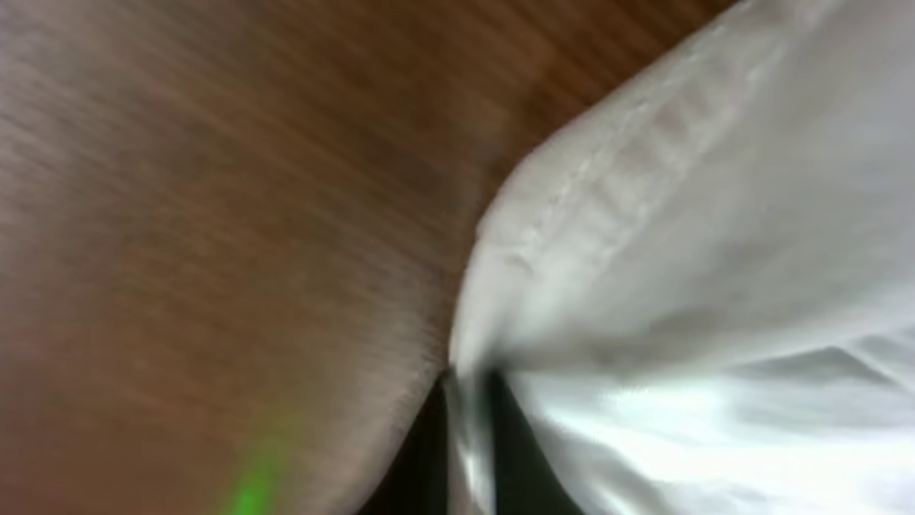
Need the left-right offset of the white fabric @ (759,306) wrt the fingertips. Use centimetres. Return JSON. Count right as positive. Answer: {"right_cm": 3.7}
